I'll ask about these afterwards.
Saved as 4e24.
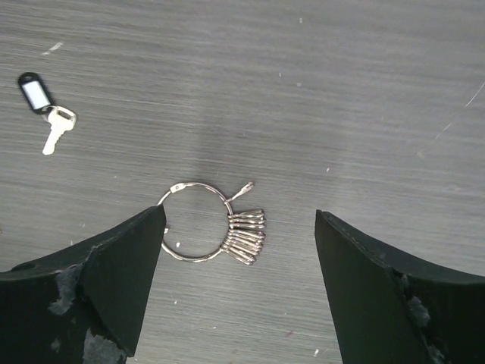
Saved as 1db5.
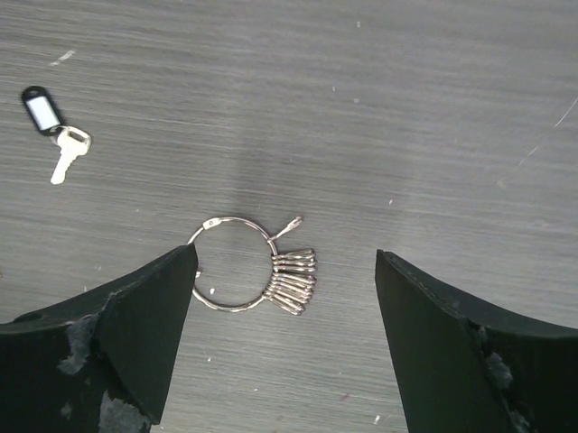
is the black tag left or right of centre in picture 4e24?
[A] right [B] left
[B] left
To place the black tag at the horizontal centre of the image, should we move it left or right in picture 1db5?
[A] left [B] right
[B] right
